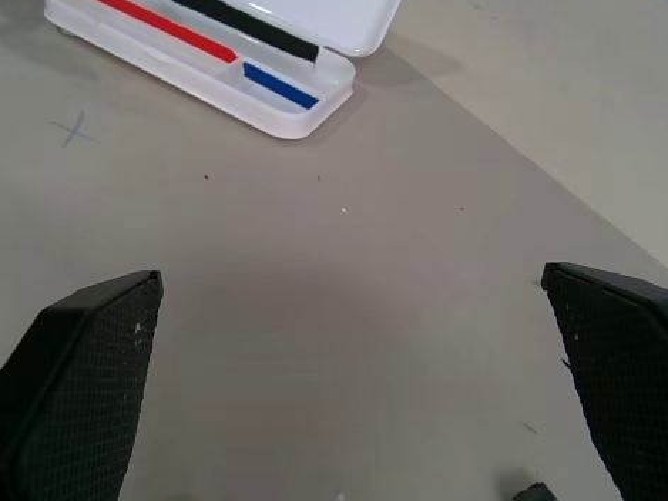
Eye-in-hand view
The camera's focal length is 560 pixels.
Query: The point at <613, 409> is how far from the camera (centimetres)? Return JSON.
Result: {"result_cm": 8.2}
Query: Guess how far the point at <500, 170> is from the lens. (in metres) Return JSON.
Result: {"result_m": 0.325}
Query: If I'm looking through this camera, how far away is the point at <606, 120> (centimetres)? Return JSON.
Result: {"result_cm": 37.8}
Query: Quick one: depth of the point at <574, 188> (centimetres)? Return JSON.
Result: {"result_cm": 32.3}
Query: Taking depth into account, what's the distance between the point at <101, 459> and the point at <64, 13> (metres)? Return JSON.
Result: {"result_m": 0.346}
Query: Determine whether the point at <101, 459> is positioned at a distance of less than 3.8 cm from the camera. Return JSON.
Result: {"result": false}
